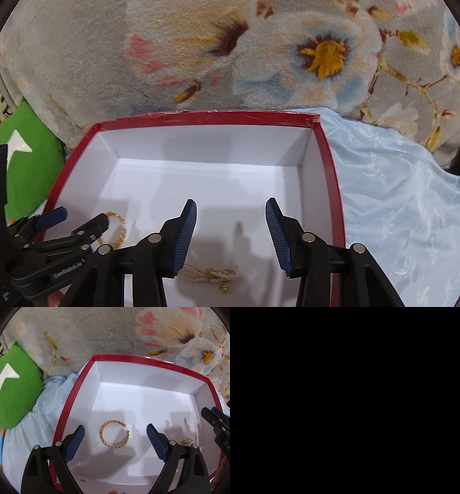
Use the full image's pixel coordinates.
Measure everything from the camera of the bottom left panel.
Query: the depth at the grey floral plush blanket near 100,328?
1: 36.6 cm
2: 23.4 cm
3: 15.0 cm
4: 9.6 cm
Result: 3
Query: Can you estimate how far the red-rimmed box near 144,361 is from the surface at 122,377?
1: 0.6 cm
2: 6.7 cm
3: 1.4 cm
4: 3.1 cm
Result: 2
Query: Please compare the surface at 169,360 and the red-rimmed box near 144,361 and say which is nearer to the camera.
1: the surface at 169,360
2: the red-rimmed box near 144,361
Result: 2
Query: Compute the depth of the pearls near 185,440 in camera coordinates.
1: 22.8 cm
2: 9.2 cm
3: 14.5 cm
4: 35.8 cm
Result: 3
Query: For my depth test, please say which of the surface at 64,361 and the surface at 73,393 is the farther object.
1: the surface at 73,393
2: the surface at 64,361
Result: 2
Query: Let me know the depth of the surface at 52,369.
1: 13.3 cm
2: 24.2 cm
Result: 2
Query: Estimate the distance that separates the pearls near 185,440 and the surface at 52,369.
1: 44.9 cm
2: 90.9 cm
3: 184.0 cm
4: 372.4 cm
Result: 1
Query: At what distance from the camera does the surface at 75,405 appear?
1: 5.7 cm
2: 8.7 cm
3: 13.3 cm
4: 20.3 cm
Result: 3
